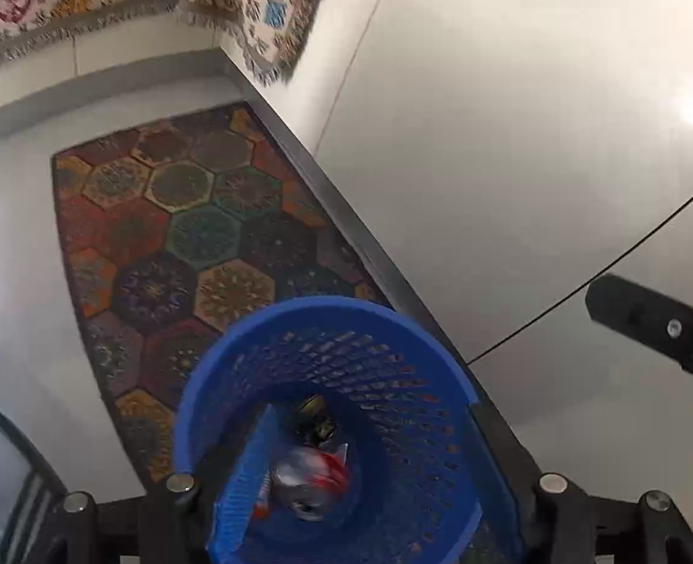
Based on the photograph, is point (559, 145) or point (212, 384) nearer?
point (212, 384)

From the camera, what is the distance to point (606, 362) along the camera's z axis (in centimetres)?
33.2

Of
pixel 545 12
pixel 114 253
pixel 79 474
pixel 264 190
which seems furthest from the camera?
pixel 264 190

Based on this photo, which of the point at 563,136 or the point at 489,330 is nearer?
the point at 563,136

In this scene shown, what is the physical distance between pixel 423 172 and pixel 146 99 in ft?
2.282

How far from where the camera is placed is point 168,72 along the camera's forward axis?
2.398ft

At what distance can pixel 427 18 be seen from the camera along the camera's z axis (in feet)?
1.138

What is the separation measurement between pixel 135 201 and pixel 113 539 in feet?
2.136

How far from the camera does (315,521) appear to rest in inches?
15.08

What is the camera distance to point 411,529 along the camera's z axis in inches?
12.21

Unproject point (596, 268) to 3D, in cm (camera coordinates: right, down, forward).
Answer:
(24.4, -1.6, 31.3)

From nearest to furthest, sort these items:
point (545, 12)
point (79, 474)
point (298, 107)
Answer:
point (545, 12) → point (79, 474) → point (298, 107)

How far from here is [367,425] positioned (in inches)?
17.80

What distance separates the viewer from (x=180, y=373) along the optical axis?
473 millimetres

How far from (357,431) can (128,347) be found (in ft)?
1.112

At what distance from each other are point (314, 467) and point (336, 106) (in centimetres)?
49.0

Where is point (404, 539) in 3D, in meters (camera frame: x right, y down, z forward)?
(0.054, 0.247, 0.300)

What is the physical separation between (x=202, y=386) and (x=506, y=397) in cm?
40.3

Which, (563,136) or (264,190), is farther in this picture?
(264,190)

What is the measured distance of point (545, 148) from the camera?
0.313 meters

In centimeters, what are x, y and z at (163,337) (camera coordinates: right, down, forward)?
(-26.2, 7.5, 49.0)

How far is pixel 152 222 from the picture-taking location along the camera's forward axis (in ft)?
1.893

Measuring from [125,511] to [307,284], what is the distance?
55.4 centimetres
